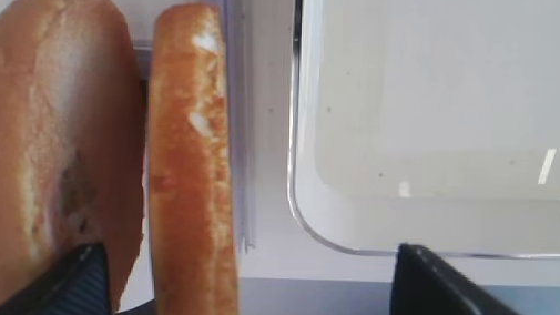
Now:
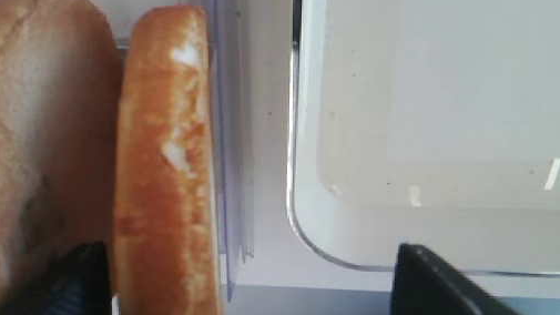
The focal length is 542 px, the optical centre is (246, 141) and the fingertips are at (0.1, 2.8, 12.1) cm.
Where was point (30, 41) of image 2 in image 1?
[67, 31]
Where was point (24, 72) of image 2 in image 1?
[62, 58]
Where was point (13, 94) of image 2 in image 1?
[54, 76]
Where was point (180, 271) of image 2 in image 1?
[206, 221]
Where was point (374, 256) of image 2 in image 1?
[370, 242]
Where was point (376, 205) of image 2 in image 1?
[370, 197]
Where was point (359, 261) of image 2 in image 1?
[357, 246]
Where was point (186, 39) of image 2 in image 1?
[205, 28]
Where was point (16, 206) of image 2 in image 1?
[56, 173]
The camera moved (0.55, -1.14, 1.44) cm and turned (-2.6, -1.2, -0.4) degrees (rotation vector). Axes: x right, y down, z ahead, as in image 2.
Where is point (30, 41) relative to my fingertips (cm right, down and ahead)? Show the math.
Same point in image 1: (67, 31)
Lens distortion: small
With the camera's turn undone = (67, 31) rotated by (2.6, 1.2, 0.4) degrees = (79, 5)
Disparity in x = 79 − 30 = 49 px
Pixels from centre = 79 − 246 = -167 px
Depth = (focal length × move right − pixels from centre × move ahead) / disparity = (542 × 0.55 − (-167) × 1.44) / 49 = (298.1 − (-240.48)) / 49 = 538.58 / 49 = 11.0 cm
Right of the camera = (x − centre x) × depth / focal length = (30 − 246) × 11.0 / 542 = -4.4 cm
Down from the camera = (y − centre y) × depth / focal length = (41 − 141) × 11.0 / 542 = -2.0 cm
Offset = (right, down, depth) − fingertips = (-4.4, -2.0, 11.0) − (0.1, 2.8, 12.1) = (-4.5, -4.8, -1.1) cm
Between the fingers? no
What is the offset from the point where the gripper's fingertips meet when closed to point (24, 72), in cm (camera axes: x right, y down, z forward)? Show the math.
Same point in image 1: (62, 58)
Lens distortion: small
With the camera's turn undone = (62, 58) rotated by (2.6, 1.2, 0.4) degrees = (74, 32)
Disparity in x = 74 − 24 = 50 px
Pixels from centre = 74 − 246 = -172 px
Depth = (focal length × move right − pixels from centre × move ahead) / disparity = (542 × 0.55 − (-172) × 1.44) / 50 = (298.1 − (-247.68)) / 50 = 545.78 / 50 = 10.9 cm
Right of the camera = (x − centre x) × depth / focal length = (24 − 246) × 10.9 / 542 = -4.5 cm
Down from the camera = (y − centre y) × depth / focal length = (72 − 141) × 10.9 / 542 = -1.4 cm
Offset = (right, down, depth) − fingertips = (-4.5, -1.4, 10.9) − (0.1, 2.8, 12.1) = (-4.6, -4.2, -1.2) cm
Between the fingers? no
